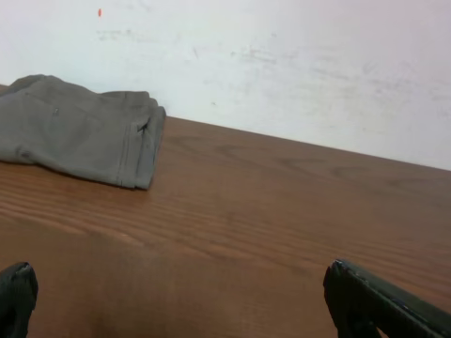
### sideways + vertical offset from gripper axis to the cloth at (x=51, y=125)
It's 7.2 inches left and 2.3 inches down in the gripper's frame.

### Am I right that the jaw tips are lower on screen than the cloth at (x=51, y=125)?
Yes.

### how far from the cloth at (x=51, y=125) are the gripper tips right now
My estimate: 15.3 inches.

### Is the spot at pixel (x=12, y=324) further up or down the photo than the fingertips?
In the photo, the spot at pixel (x=12, y=324) appears further down.

